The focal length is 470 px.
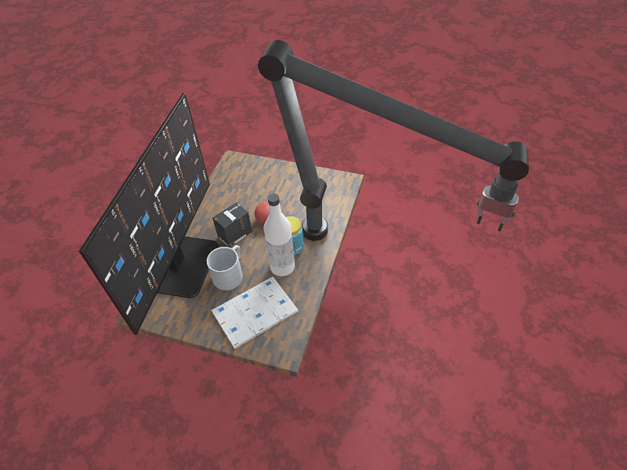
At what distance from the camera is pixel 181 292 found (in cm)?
139.1

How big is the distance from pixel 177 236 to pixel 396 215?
137.4cm

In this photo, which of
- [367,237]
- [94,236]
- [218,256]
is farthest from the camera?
[367,237]

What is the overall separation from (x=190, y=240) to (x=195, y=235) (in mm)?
31

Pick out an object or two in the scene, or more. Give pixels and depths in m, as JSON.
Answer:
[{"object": "box", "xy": [232, 224], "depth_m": 1.453}, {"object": "monitor", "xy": [154, 224], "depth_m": 1.240}, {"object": "mug", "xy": [222, 263], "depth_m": 1.442}, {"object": "bottle", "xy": [278, 239], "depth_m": 1.297}]

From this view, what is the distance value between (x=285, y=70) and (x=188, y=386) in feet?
4.449

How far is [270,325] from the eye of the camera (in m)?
1.311

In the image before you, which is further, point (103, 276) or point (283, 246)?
point (283, 246)

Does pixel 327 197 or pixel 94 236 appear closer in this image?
pixel 94 236

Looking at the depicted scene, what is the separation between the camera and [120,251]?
3.588ft

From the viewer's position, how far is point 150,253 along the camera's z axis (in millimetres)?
1240

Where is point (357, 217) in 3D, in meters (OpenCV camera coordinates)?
(0.232, -0.092, 2.465)

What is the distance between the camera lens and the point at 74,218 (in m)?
2.519

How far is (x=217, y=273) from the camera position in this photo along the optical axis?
1.341 m

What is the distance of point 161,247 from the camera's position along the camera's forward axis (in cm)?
129.7

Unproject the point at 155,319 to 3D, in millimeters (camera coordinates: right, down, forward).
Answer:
(-452, 241, 1347)

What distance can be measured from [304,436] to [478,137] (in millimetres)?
1254

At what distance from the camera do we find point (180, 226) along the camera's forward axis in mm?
1398
